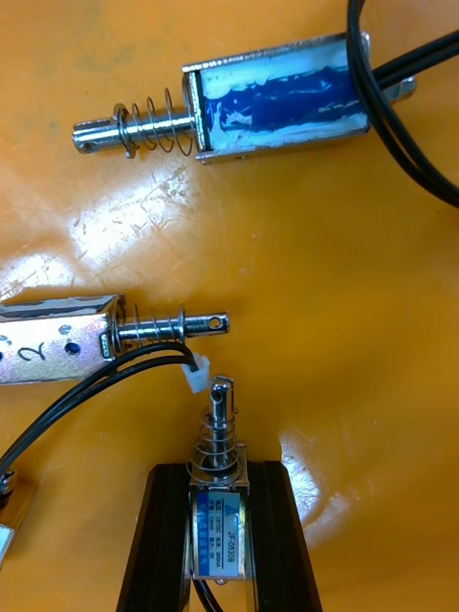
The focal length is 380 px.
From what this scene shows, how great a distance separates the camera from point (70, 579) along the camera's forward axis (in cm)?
11.1

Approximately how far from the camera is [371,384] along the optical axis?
0.093m

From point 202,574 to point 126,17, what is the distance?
0.120 metres

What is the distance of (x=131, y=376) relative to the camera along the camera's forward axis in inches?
3.52

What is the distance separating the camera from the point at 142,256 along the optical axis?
84 mm

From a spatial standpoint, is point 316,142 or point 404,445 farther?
point 404,445

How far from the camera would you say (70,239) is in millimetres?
83

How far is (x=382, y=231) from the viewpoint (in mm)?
82

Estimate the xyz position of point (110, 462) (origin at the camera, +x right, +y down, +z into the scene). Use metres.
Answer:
(-0.029, 0.044, 0.099)

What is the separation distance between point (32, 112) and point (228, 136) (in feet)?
0.139

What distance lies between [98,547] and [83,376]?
66 millimetres

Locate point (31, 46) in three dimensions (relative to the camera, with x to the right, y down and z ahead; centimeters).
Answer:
(-3.7, -4.9, 7.2)

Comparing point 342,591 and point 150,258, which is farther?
point 342,591

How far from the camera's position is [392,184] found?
0.080m

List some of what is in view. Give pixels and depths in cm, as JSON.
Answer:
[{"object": "yellow bin", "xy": [363, 287], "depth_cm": 8.6}]

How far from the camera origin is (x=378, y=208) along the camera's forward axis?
0.081m

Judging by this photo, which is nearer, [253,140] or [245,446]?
[253,140]

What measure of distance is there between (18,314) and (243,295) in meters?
0.048
